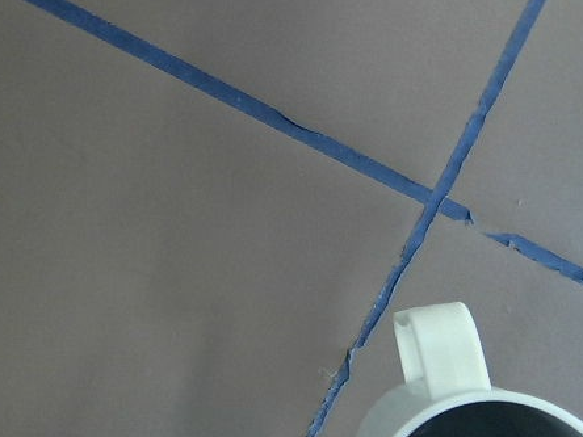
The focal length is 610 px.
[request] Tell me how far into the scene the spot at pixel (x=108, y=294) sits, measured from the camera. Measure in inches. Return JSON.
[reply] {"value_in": 13.8}
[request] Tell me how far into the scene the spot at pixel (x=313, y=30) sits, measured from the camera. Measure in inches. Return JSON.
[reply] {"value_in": 13.8}
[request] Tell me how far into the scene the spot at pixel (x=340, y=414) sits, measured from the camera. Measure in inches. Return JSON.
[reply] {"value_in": 15.3}
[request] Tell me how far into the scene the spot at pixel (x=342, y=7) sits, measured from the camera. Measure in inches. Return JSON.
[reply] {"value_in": 13.9}
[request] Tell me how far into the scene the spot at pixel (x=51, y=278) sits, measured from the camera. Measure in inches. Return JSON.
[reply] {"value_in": 13.5}
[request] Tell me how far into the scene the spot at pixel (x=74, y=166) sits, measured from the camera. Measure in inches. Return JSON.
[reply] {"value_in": 13.3}
